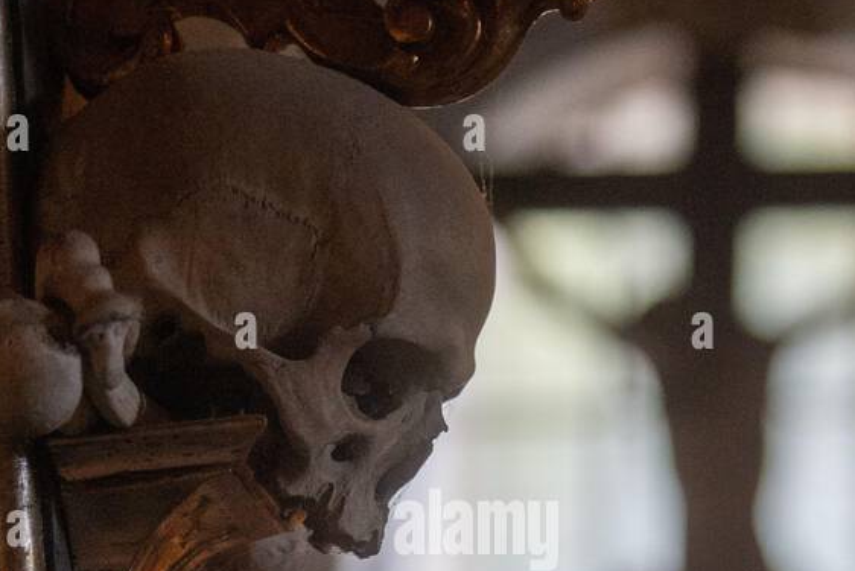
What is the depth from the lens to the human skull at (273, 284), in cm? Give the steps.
Edge pixels: (50, 153), (469, 384)
Actual size parallel to the image plane ≈ 17.0 cm
Size in pixels = √((469 - 50)² + (384 - 153)²) = 478 px
Focal length ≈ 3330 px
Depth = focal length · actual size / size in pixels = 3330 · 17.0 / 478 = 118.4 cm
